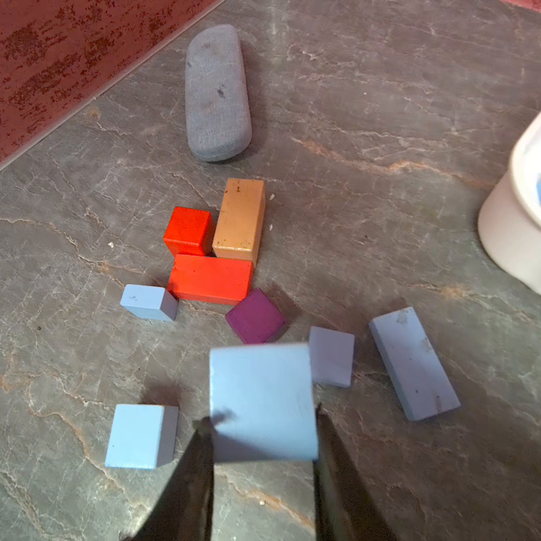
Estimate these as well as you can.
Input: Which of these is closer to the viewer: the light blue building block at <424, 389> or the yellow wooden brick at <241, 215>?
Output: Looks like the light blue building block.
